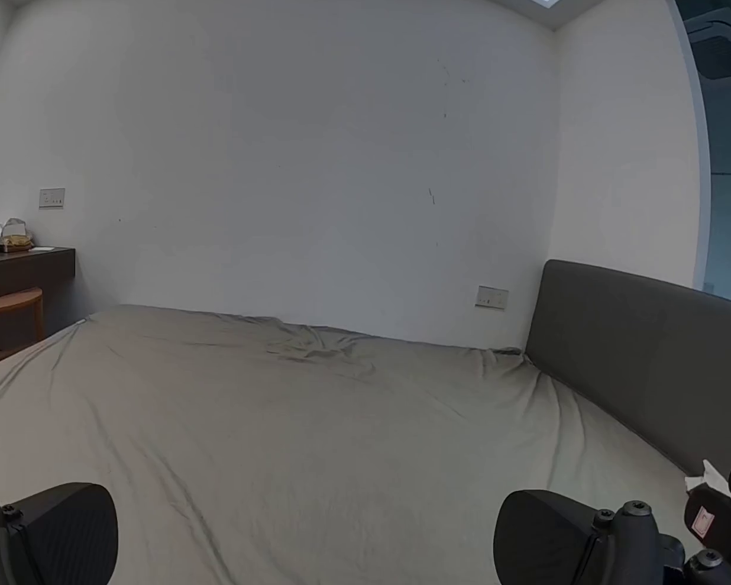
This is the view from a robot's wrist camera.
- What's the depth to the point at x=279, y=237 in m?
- approx. 1.355 m
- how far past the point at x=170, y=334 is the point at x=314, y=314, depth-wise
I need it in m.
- approx. 0.407 m
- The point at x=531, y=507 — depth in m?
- approx. 0.074 m
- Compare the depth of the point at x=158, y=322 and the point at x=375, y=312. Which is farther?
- the point at x=375, y=312
